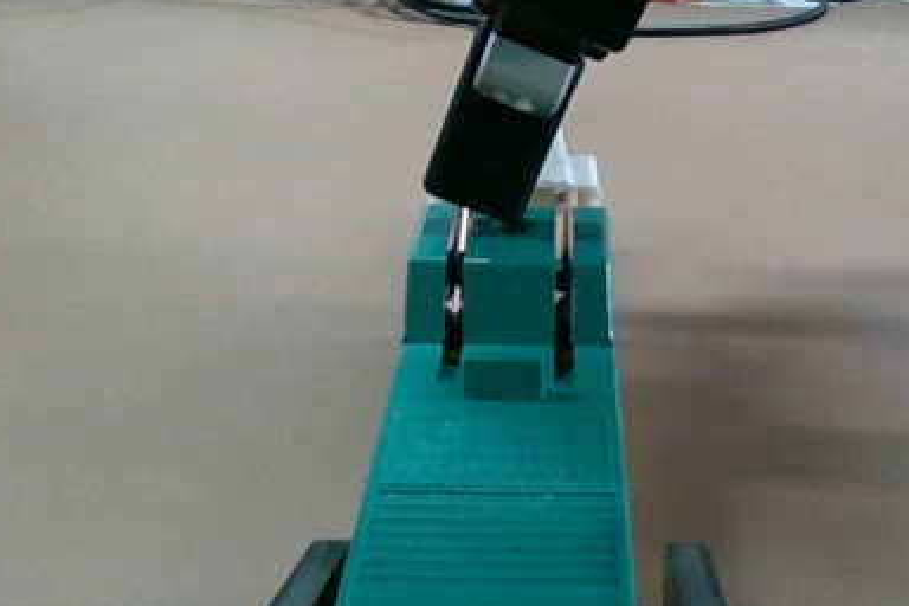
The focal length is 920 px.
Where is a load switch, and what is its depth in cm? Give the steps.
Location: (495, 467)
Opposite edges: (372, 460), (622, 446)
Size in the image = sqrt((622 - 372)^2 + (460 - 446)^2) = 250 px
Actual size: about 4.3 cm
Depth = focal length * actual size / size in the image = 920 * 4.3 / 250 = 15.8 cm
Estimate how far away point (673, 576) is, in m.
0.145
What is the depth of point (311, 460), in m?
0.203
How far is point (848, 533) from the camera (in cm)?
18.7
